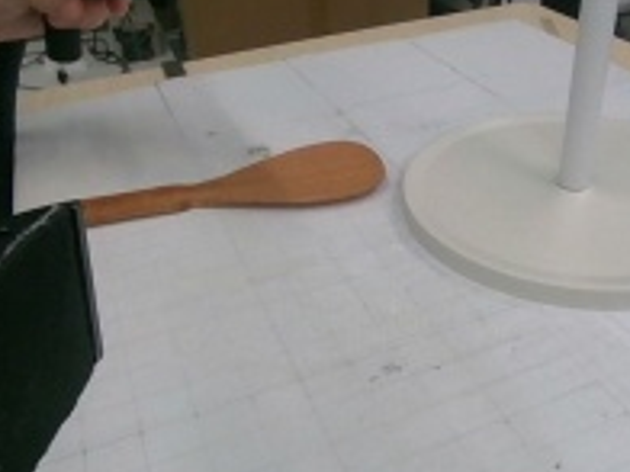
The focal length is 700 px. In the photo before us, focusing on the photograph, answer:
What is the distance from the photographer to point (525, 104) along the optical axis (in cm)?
55.0

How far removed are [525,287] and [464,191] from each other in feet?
0.297

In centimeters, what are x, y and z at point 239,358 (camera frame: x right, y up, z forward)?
(-3.5, -5.7, 33.6)

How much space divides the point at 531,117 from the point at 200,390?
0.321 metres

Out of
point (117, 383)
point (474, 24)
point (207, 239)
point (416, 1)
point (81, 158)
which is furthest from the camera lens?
point (416, 1)

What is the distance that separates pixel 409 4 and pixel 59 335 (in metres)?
2.273

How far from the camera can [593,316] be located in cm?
33.8

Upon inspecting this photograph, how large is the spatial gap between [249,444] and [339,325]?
0.260 ft

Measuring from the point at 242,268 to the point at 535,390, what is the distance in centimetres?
17.2

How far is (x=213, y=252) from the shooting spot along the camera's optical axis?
16.17 inches

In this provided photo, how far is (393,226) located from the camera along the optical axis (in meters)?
0.418

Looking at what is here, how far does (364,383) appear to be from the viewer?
31.6cm

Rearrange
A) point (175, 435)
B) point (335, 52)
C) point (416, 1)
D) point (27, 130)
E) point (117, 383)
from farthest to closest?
point (416, 1)
point (335, 52)
point (27, 130)
point (117, 383)
point (175, 435)

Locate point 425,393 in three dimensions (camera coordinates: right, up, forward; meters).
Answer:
(0.049, -0.069, 0.308)

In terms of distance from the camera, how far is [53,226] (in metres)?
0.088

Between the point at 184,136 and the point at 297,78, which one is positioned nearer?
the point at 184,136

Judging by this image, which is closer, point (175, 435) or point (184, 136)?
point (175, 435)

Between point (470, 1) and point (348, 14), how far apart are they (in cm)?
49.6

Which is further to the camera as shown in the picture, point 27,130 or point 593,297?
point 27,130

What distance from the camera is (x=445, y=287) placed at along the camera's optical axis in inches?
14.44

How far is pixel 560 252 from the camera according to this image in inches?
14.36

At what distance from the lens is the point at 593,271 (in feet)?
1.151

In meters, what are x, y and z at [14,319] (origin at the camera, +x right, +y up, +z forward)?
(-0.032, -0.009, 0.078)
